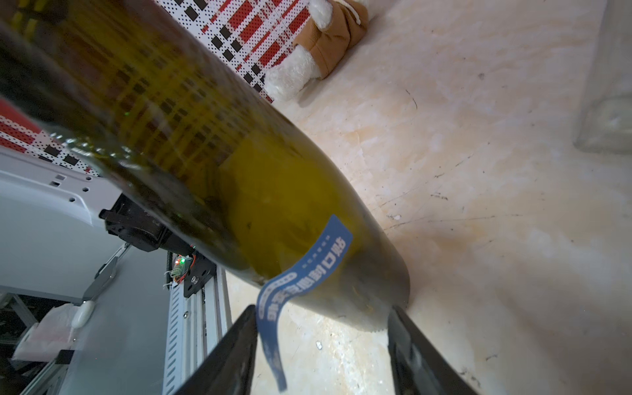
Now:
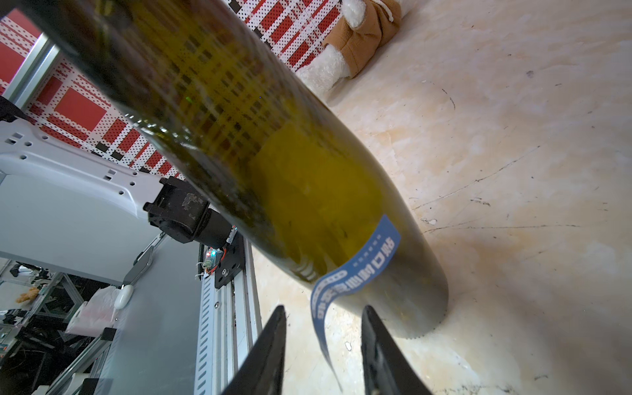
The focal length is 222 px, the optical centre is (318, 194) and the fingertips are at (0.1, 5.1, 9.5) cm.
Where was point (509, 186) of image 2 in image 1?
[464, 181]
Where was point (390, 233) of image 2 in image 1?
[341, 233]
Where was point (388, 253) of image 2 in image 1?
[339, 253]
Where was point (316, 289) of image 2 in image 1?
[264, 291]
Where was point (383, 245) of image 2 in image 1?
[333, 245]
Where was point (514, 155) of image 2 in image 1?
[468, 152]
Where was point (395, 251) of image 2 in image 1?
[347, 250]
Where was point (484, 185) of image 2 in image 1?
[443, 180]
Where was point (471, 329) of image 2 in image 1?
[432, 318]
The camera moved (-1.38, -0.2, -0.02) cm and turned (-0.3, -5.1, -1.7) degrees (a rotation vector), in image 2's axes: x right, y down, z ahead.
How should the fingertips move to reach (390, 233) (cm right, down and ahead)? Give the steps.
Same point in image 1: (341, 233)
Lens distortion: small
Without the rotation = (341, 233) rotated by (0.3, 5.1, 1.7) degrees = (360, 233)
Parallax in x = 360 - 390 = -30 px
Pixels from centre = 360 - 318 = 42 px
Depth = (focal length * move right - pixels from centre * move ahead) / parallax = (222 * (-1.38) - 42 * (-0.02)) / (-30) = (-306.36 - (-0.84)) / (-30) = -305.52 / (-30) = 10.2 cm
Right of the camera = (x - centre x) * depth / focal length = (390 - 318) * 10.2 / 222 = 3.3 cm
Down from the camera = (y - centre y) * depth / focal length = (233 - 194) * 10.2 / 222 = 1.8 cm
From the fingertips = (right, down, depth) - fingertips = (3.3, 1.8, 10.2) - (0.1, 5.1, 9.5) = (3.2, -3.3, 0.7) cm
Between the fingers? no
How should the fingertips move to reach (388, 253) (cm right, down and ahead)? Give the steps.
Same point in image 1: (339, 253)
Lens distortion: small
Without the rotation = (339, 253) rotated by (0.3, 5.1, 1.7) degrees = (357, 253)
Parallax in x = 357 - 388 = -31 px
Pixels from centre = 357 - 318 = 39 px
Depth = (focal length * move right - pixels from centre * move ahead) / parallax = (222 * (-1.38) - 39 * (-0.02)) / (-31) = (-306.36 - (-0.78)) / (-31) = -305.58 / (-31) = 9.9 cm
Right of the camera = (x - centre x) * depth / focal length = (388 - 318) * 9.9 / 222 = 3.1 cm
Down from the camera = (y - centre y) * depth / focal length = (253 - 194) * 9.9 / 222 = 2.6 cm
From the fingertips = (right, down, depth) - fingertips = (3.1, 2.6, 9.9) - (0.1, 5.1, 9.5) = (3.0, -2.5, 0.4) cm
Between the fingers? no
